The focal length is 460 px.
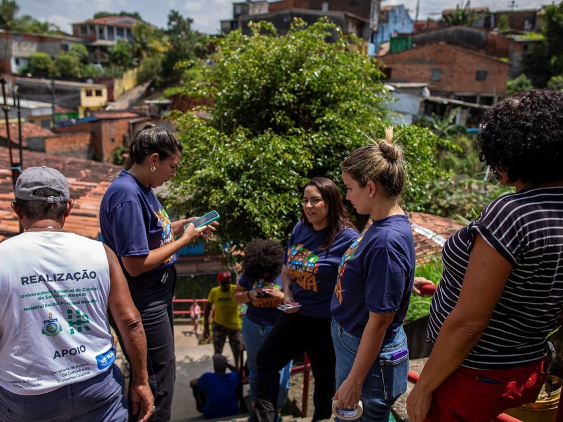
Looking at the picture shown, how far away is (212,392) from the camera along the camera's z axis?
458 cm

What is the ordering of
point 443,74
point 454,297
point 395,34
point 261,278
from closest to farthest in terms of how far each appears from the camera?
point 454,297
point 261,278
point 443,74
point 395,34

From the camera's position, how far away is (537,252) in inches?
56.3

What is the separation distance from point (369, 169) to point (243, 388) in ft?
12.2

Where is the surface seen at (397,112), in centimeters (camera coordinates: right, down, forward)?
(176, -150, 697)

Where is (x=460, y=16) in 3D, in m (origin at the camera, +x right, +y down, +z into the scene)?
(17.84, -19.38, 45.72)

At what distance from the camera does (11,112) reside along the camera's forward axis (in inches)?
1138

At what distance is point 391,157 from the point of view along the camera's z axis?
2.18m

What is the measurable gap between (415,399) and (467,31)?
39856 mm

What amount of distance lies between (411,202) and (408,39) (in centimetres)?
3574

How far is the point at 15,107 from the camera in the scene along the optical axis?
25.6ft

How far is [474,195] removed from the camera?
12.2 metres

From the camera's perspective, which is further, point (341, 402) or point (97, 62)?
point (97, 62)

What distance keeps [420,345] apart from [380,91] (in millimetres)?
3547

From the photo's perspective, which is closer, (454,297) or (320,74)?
(454,297)

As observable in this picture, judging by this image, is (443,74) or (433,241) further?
(443,74)

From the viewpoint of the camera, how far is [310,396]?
15.8 feet

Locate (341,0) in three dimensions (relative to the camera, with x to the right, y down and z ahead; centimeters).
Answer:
(467, -1634, 3538)

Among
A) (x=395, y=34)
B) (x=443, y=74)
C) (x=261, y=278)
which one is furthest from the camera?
(x=395, y=34)

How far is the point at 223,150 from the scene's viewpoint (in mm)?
5038

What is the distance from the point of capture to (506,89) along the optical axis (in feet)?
97.1

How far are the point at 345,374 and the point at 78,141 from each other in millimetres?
24973

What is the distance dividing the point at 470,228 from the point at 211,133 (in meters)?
4.32
